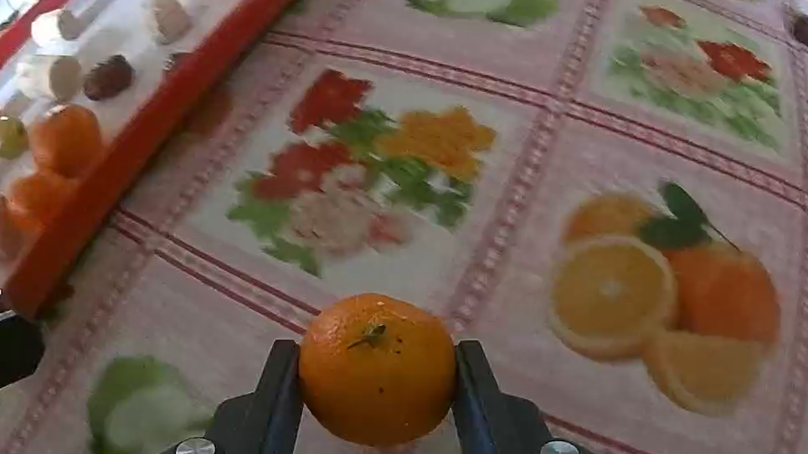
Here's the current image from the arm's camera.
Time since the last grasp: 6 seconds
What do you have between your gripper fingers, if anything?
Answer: An orange mandarin-like fruit
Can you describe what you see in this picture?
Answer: A gripper holds an orange citrus fruit above a pink tablecloth printed with flowers and fruit, with a red-edged tray of small items at the upper left.
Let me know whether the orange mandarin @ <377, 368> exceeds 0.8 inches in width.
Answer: Yes.
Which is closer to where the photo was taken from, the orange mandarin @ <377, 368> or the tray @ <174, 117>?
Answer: The orange mandarin.
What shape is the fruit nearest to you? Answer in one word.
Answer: Round
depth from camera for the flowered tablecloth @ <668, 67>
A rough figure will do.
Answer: About 8 inches.
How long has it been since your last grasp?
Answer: It has been 6 seconds since my last grasp.
